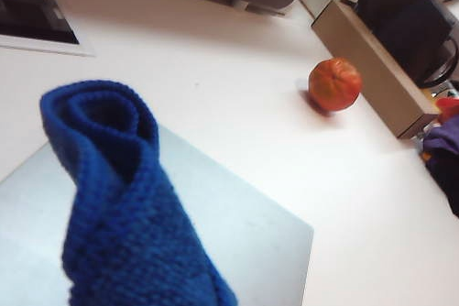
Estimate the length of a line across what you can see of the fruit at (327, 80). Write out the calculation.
Actual span ≈ 7.8 cm
Endpoints: (314, 67), (352, 105)
Span in pixels = √((352 − 314)² + (105 − 67)²) = 54 px
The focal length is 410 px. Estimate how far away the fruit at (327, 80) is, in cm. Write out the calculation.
Depth = focal length × actual span ÷ span in pixels = 410 × 7.8 ÷ 54 = 59.2 cm
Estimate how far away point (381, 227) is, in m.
0.54
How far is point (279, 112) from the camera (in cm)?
56.5
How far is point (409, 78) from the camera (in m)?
0.86
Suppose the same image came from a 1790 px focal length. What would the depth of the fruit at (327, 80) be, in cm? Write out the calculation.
Depth = focal length × actual span ÷ span in pixels = 1790 × 7.8 ÷ 54 = 258.6 cm
